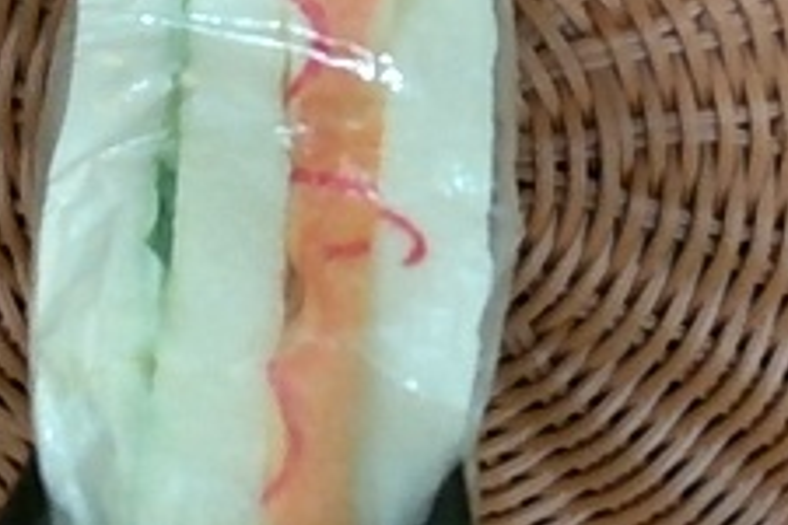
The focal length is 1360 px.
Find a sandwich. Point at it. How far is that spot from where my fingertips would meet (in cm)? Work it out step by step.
Where the fingertips would meet: pixel (255, 499), depth ~ 16.3 cm
Sandwich: pixel (278, 152), depth ~ 14.3 cm
Forward = object depth - fingertip depth = 14.3 - 16.3 = -2.0 cm
Right of the fingertips ~ 0.4 cm
Down from the fingertips ~ -4.3 cm
Straight-line distance = sqrt(forward**2 + right**2 + down**2) = sqrt((-2.0)**2 + 0.4**2 + (-4.3)**2) = 4.8 cm
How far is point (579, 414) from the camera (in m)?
0.229
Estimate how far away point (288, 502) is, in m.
0.130
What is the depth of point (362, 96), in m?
0.145
